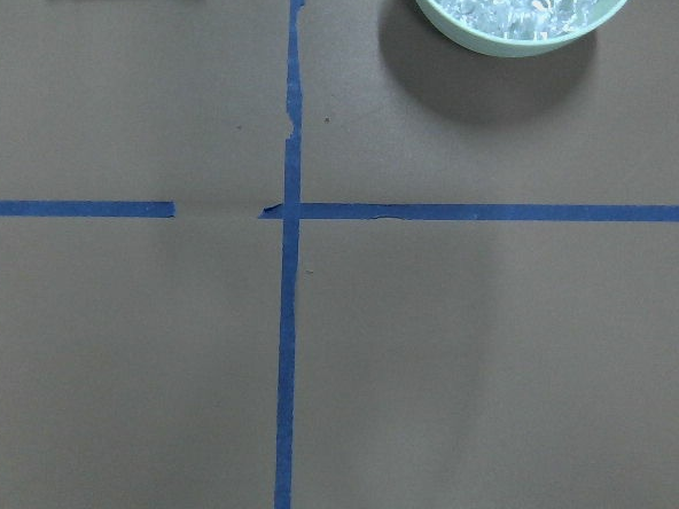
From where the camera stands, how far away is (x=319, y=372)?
0.318 m

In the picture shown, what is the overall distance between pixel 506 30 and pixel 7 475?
1.276 ft

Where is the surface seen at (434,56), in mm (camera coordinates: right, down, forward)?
(59, -123, 328)

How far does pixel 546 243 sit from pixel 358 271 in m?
0.115

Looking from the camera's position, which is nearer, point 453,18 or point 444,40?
point 453,18

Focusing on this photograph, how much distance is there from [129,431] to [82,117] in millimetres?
195

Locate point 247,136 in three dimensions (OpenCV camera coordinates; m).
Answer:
(-0.057, -0.073, 0.329)

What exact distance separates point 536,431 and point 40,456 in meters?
0.294

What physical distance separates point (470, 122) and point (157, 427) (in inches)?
10.40

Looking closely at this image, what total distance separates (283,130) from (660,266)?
9.55 inches

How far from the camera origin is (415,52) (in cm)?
32.9

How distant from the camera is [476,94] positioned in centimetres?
32.6

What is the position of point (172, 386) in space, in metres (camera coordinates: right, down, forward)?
(-0.100, 0.079, 0.320)

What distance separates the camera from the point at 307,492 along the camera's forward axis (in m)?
0.313

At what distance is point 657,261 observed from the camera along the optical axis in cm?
31.5

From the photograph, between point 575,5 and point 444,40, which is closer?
point 575,5

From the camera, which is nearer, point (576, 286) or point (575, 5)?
point (575, 5)

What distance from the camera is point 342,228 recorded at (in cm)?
32.3

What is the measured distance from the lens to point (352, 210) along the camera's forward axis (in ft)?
1.061

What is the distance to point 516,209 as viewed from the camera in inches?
12.60

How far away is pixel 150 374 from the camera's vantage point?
321mm
